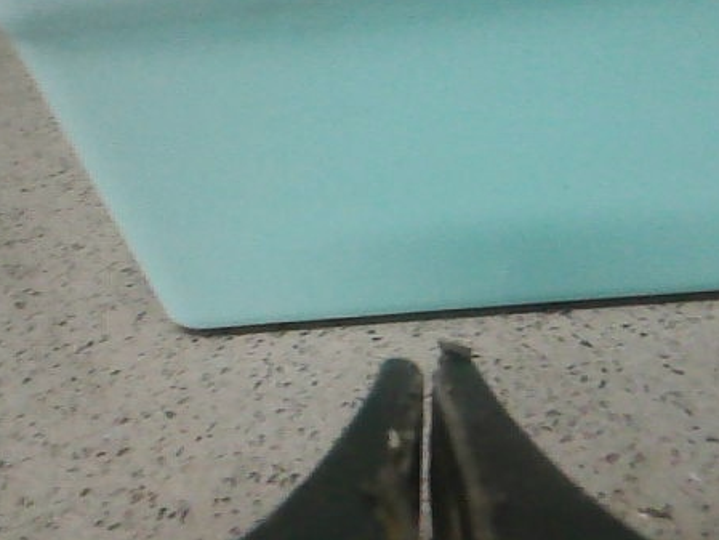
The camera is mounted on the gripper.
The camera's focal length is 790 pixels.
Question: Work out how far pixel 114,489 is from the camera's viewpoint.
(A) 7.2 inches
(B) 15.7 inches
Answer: (A) 7.2 inches

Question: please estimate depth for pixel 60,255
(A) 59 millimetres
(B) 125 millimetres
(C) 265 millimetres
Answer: (C) 265 millimetres

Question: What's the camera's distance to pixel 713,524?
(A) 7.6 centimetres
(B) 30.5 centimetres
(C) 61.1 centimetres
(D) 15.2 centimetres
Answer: (D) 15.2 centimetres

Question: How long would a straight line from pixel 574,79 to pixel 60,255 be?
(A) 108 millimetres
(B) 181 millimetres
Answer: (B) 181 millimetres

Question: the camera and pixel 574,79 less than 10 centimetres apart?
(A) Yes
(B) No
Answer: (B) No

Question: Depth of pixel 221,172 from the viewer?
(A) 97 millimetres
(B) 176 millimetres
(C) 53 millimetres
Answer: (B) 176 millimetres

